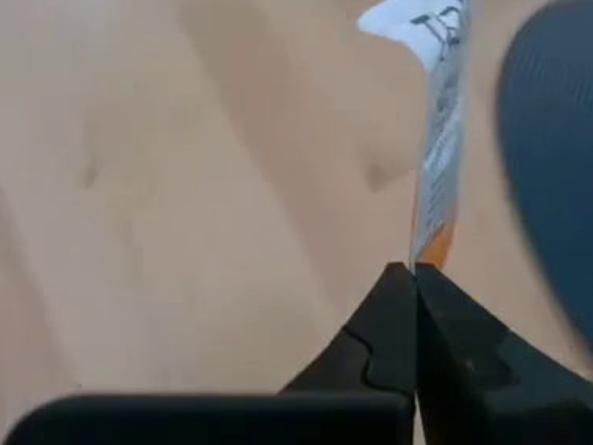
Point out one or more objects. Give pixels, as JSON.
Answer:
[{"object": "small flat white-and-orange tea sachet", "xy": [438, 123]}]

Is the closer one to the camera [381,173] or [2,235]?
[2,235]

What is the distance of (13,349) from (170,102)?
11.3 cm

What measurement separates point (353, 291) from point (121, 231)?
9.3 centimetres

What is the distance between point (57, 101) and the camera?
0.720 ft

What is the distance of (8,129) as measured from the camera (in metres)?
0.210

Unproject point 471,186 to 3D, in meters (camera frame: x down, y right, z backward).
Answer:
(-0.019, 0.090, -0.254)

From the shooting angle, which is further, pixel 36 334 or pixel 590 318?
pixel 590 318

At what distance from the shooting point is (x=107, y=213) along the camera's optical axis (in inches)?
8.07

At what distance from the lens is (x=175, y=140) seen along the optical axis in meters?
0.225

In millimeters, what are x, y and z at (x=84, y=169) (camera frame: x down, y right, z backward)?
(-21, -81, -210)

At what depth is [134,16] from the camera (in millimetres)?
247

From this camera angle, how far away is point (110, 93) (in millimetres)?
227

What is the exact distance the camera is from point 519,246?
9.70 inches

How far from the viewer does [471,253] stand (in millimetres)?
237

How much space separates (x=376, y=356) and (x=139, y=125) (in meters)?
0.185

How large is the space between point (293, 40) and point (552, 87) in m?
0.169

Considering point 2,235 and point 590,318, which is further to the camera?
point 590,318
